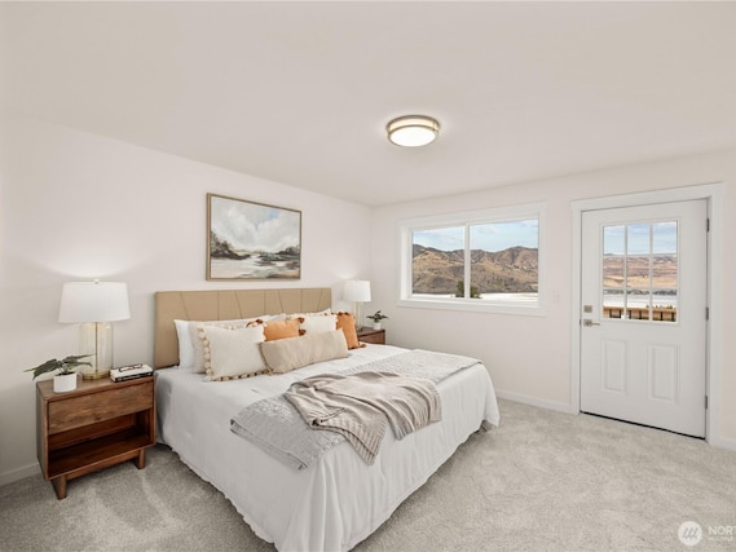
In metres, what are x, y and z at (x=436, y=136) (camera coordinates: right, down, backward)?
(0.47, -0.94, -2.37)

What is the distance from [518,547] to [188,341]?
8.50 feet

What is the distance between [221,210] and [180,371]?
1.48 metres

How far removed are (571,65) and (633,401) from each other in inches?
117

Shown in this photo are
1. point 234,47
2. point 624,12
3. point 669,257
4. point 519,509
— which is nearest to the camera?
point 624,12

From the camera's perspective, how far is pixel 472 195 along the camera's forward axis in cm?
406

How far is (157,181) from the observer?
2982 millimetres

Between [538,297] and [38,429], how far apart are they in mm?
4203

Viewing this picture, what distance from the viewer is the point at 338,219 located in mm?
4532

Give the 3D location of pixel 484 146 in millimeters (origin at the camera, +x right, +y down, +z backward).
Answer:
(904, -1001, -2701)

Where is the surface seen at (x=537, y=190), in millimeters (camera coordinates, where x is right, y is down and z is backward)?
(1756, -884, -3586)

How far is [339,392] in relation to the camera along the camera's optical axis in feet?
7.07

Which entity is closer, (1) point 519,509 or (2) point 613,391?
(1) point 519,509

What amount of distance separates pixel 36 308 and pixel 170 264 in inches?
34.3

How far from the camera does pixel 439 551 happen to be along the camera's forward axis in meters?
1.72

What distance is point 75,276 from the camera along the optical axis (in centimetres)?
259

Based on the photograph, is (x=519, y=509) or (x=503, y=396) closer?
(x=519, y=509)

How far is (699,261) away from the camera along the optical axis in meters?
2.81

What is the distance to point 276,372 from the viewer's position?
8.79 ft

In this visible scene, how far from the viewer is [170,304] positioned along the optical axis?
298 centimetres

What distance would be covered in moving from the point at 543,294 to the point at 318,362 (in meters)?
2.37

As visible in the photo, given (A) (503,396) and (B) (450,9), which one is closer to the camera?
(B) (450,9)

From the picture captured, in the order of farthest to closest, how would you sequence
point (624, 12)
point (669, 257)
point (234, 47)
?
point (669, 257) → point (234, 47) → point (624, 12)
